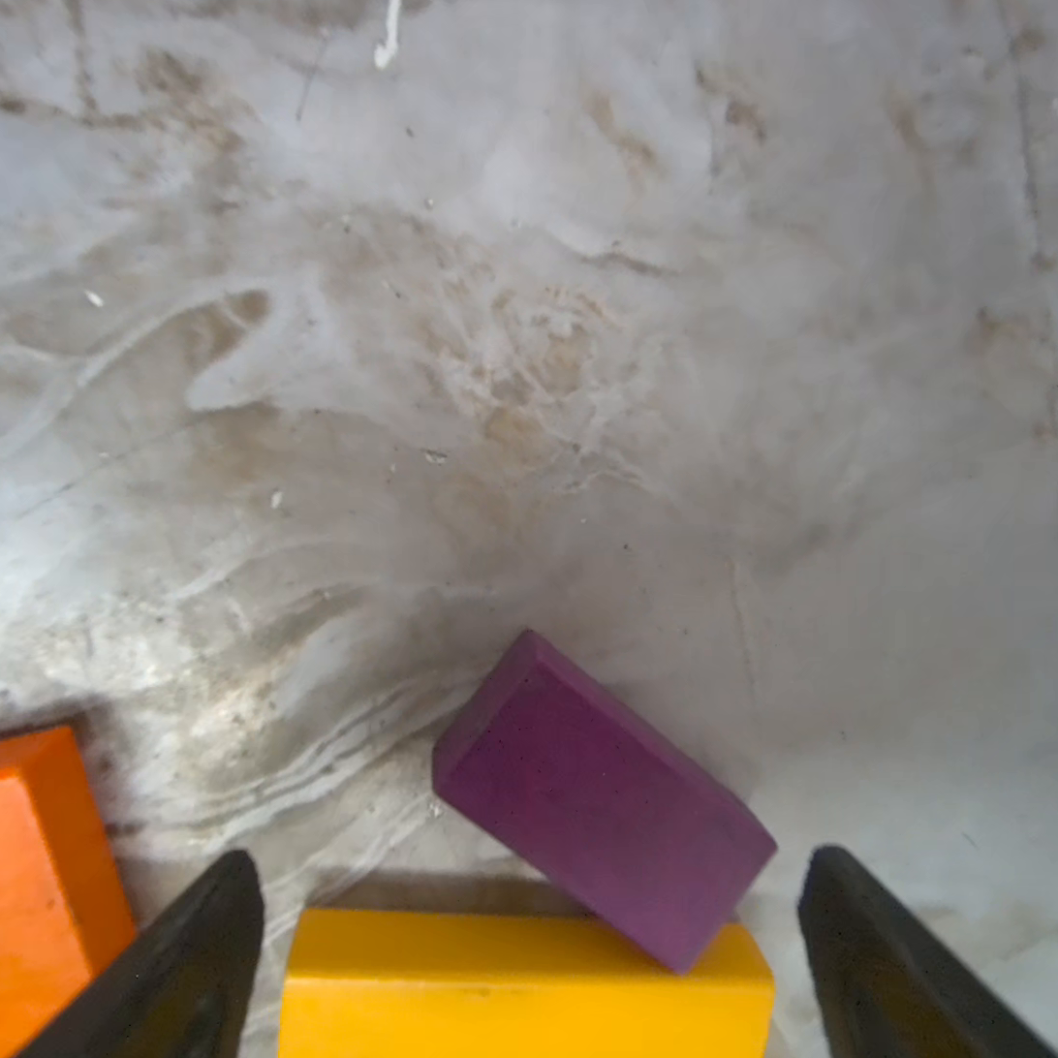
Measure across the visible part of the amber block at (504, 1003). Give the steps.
True span ≈ 8.9 cm
Opposite edges: (284, 1003), (773, 1003)
Apparent span = 773 − 284 = 489 px
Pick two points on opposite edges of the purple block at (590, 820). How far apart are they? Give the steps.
True span ≈ 3.0 cm
Opposite edges: (546, 877), (659, 733)
Apparent span = √((659 − 546)² + (877 − 733)²) = 183 px
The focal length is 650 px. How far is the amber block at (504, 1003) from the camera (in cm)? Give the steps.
Depth = focal length × true span ÷ apparent span = 650 × 8.9 ÷ 489 = 11.8 cm
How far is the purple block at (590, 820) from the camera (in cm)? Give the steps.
Depth = focal length × true span ÷ apparent span = 650 × 3.0 ÷ 183 = 10.7 cm
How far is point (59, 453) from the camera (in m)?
0.107
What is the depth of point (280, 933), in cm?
12.4
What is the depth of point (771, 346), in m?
0.119
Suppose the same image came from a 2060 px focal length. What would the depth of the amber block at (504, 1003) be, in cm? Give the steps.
Depth = focal length × true span ÷ apparent span = 2060 × 8.9 ÷ 489 = 37.5 cm
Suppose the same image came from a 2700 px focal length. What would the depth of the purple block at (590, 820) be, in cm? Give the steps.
Depth = focal length × true span ÷ apparent span = 2700 × 3.0 ÷ 183 = 44.3 cm
